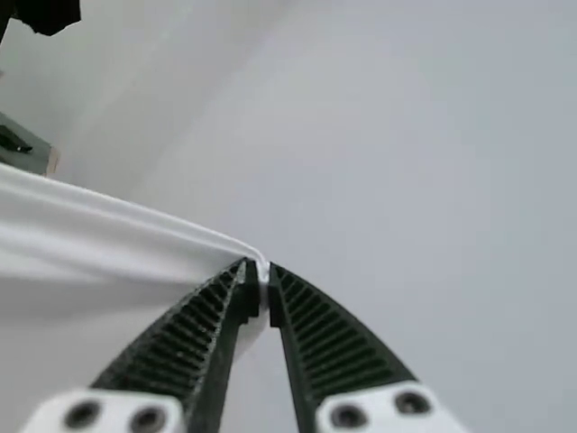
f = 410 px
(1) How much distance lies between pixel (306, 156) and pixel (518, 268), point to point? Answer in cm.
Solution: 32.2 centimetres
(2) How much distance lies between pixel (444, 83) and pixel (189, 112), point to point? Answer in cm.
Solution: 48.3 centimetres
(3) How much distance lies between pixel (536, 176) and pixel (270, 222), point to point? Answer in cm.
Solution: 35.1 centimetres
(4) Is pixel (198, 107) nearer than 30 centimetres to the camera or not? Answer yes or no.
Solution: no
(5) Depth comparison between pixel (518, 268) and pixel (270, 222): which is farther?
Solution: pixel (270, 222)
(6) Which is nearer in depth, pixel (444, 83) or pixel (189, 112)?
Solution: pixel (444, 83)
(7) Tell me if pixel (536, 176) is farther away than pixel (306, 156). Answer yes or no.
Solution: no
